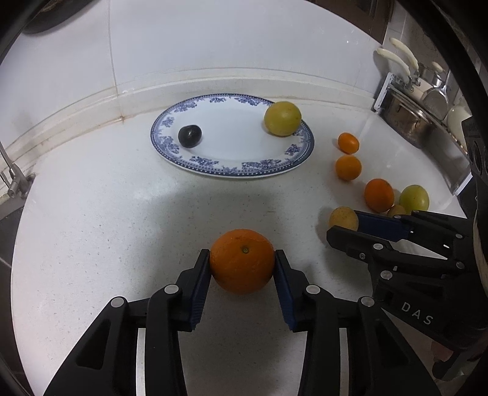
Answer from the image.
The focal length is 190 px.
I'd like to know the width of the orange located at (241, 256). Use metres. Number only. 0.037
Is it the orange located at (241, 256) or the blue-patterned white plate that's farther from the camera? blue-patterned white plate
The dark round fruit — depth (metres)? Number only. 0.193
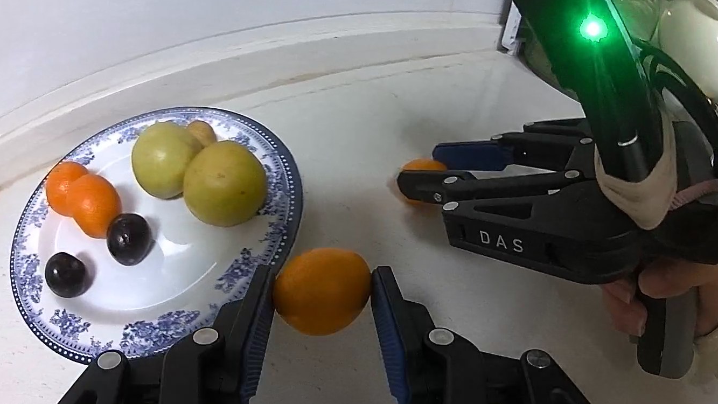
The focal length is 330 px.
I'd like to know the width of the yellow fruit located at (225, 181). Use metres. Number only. 0.046
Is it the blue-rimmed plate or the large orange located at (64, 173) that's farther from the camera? large orange
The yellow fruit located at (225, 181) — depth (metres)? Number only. 0.170
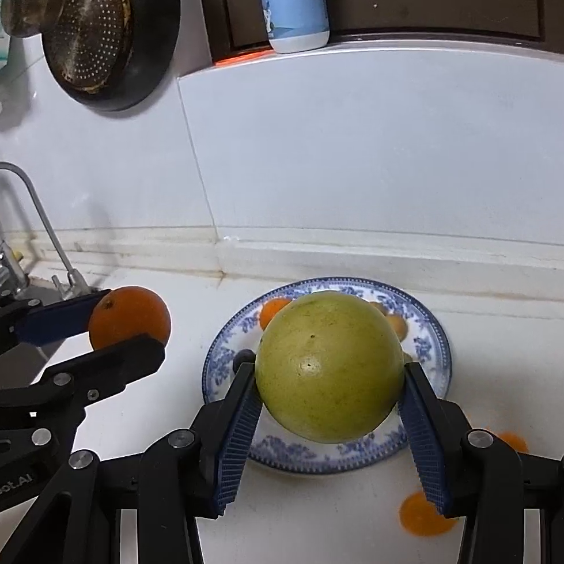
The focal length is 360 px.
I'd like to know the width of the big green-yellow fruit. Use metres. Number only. 0.045
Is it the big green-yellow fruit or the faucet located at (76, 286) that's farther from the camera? faucet
